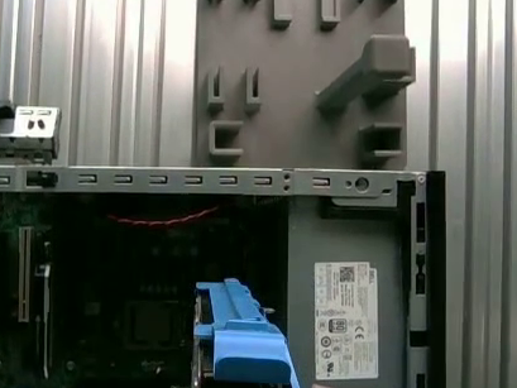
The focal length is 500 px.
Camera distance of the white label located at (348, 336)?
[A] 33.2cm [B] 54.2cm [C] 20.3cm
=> A
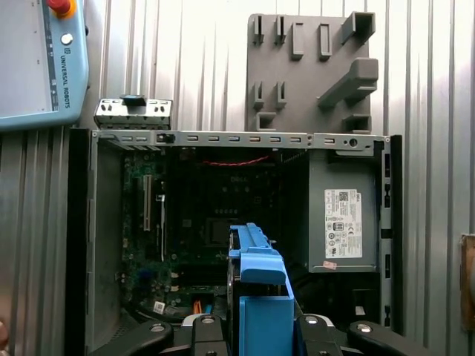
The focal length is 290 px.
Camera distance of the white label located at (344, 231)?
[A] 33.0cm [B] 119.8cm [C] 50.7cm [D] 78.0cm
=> A
